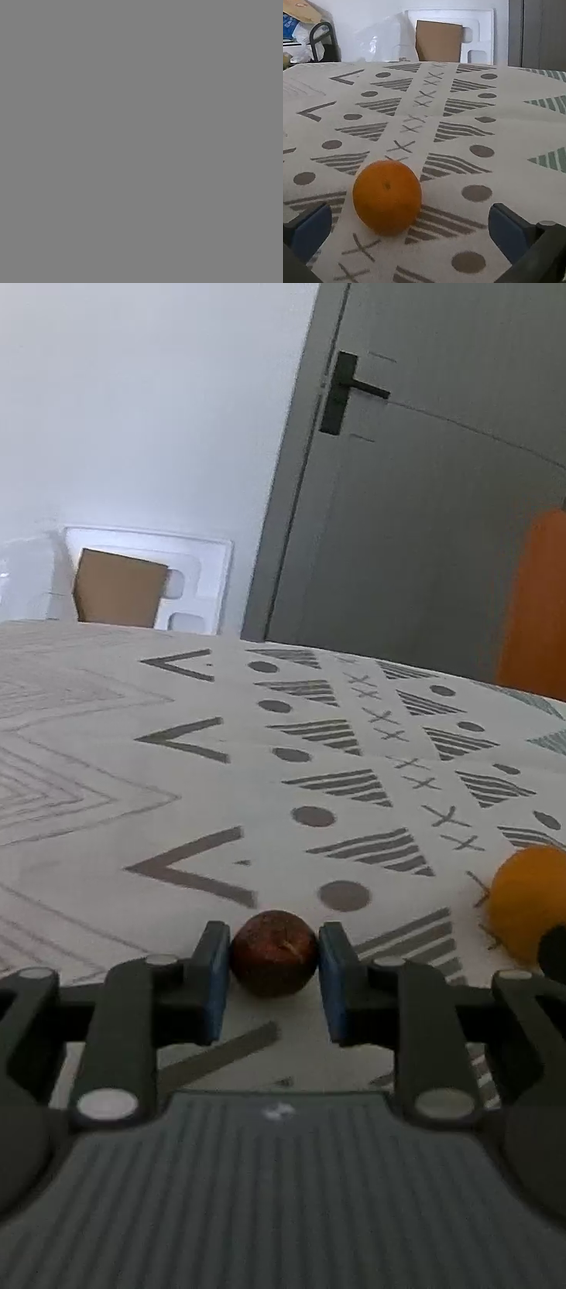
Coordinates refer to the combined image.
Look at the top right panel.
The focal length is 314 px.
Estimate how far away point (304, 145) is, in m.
0.271
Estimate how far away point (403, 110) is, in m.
0.303
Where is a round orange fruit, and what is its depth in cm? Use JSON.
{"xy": [387, 196], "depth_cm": 17.2}
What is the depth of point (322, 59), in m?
1.739
